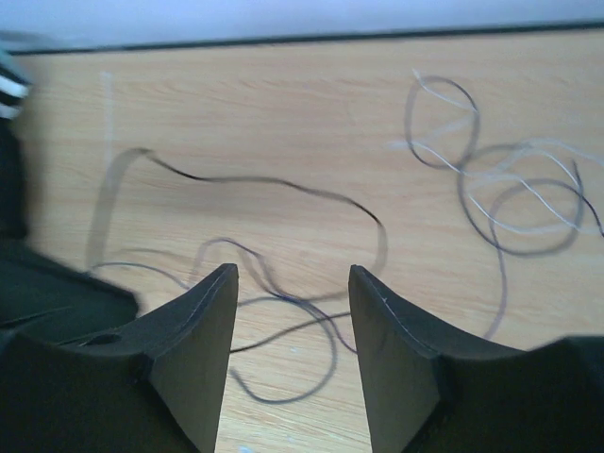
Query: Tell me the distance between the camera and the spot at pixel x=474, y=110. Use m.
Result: 0.459
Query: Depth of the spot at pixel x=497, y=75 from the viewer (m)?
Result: 0.472
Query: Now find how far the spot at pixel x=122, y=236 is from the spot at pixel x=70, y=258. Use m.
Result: 0.077
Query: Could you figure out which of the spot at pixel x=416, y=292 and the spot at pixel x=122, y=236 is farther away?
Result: spot at pixel x=122, y=236
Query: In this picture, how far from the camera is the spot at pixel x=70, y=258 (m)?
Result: 0.489
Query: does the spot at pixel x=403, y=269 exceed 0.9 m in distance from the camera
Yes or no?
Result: no
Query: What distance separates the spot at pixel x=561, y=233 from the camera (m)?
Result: 0.386
